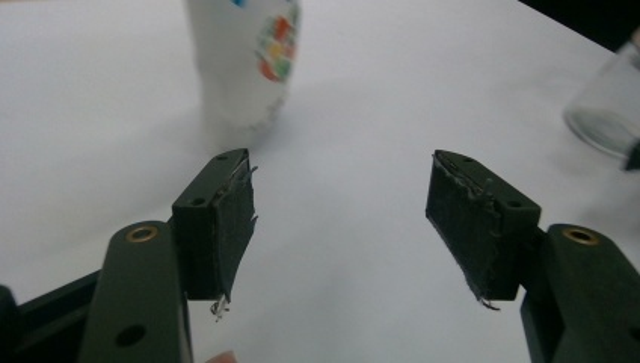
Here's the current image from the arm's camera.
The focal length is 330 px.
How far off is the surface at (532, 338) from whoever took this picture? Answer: 6.9 centimetres.
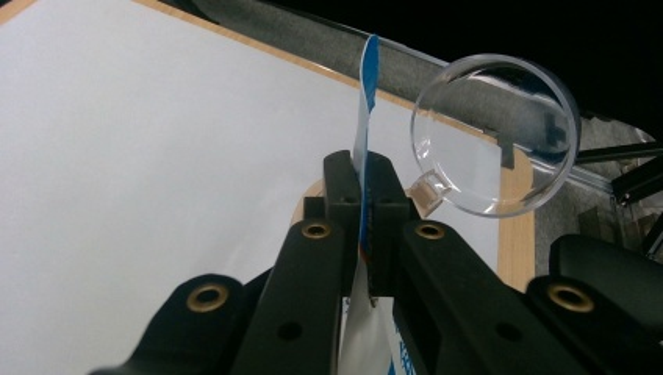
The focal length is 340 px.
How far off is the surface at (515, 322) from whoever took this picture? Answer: 5.2 centimetres.
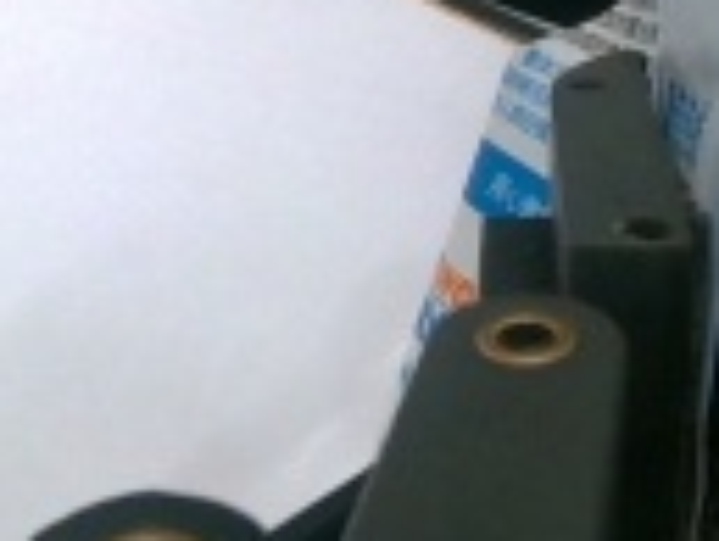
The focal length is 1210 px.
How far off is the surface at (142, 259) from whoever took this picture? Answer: 38.9 centimetres.
